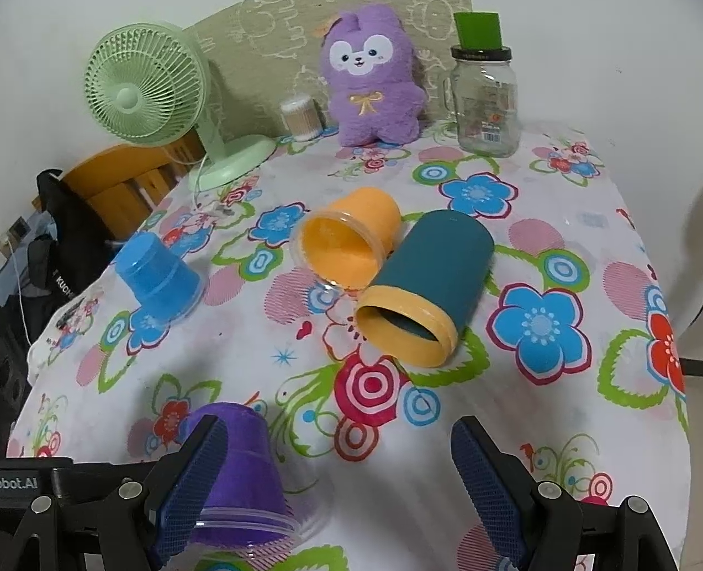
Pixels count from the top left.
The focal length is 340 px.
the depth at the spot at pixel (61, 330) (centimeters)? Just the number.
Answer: 49.9
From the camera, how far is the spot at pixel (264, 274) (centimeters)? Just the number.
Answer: 32.1
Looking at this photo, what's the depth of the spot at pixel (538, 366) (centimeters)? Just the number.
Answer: 19.4
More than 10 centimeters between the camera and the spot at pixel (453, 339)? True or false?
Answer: true
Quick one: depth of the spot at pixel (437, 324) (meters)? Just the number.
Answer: 0.180
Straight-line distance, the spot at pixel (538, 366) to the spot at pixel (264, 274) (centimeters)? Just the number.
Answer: 25.0
